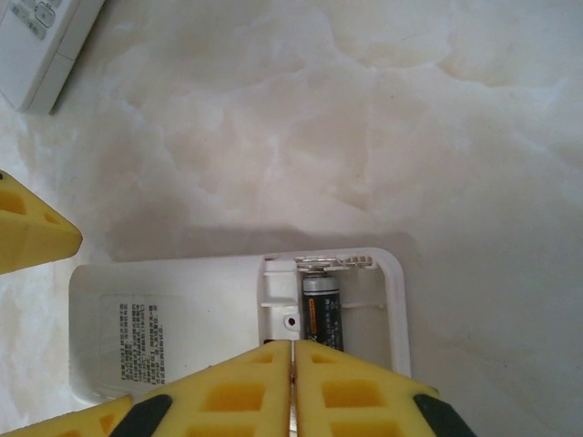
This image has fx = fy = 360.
Input: With one ping from a sonar on the camera, would it pick up the echo off the white remote control after the one off the battery at (321,290)? Return JSON.
Output: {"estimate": "yes"}
Input: To start with the leftmost of the two items in the image, which should the arm pick up, the battery at (321,290) or the white remote control? Return JSON.
Output: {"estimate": "the white remote control"}
Input: Would moving the white remote control a bit to the left, as the camera sees it, bring it sideways closer to the battery at (321,290)? Return JSON.
Output: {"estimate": "no"}
Input: If the camera faces along -z, as in OpenGL, which would have the larger z coordinate, the white remote control or the battery at (321,290)? Return JSON.
Output: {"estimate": "the battery"}
